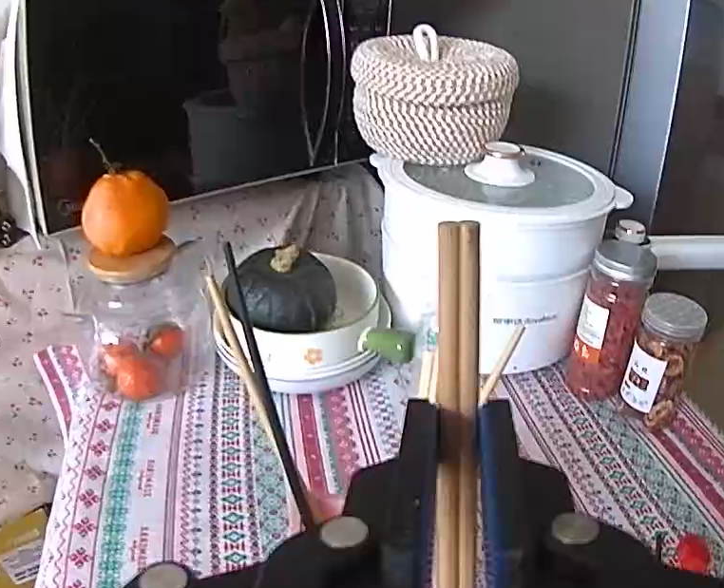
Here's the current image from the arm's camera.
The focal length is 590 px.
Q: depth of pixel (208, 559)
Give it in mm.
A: 370
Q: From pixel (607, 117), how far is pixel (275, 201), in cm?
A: 44.3
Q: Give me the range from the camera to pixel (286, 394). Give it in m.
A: 0.533
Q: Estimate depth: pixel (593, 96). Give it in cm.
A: 68.4
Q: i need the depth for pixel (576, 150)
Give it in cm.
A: 73.3
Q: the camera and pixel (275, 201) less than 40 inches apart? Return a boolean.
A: true
